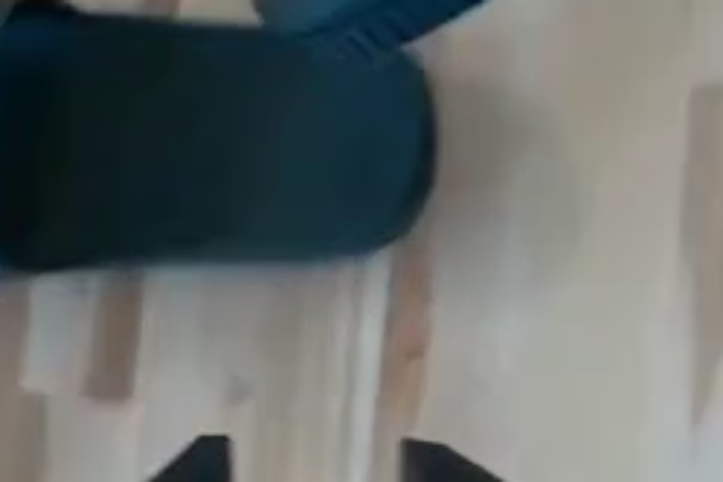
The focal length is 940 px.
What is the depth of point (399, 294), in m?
0.337
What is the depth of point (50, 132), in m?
0.329
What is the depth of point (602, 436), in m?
0.320
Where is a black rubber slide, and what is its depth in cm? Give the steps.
Location: (15, 135)
Opposite edges: (82, 12), (96, 264)
Size in the image = √((96 - 82)² + (264 - 12)²) = 252 px
Actual size ≈ 8.9 cm
Distance from the camera = focal length · actual size / size in the image = 940 · 8.9 / 252 = 33.2 cm
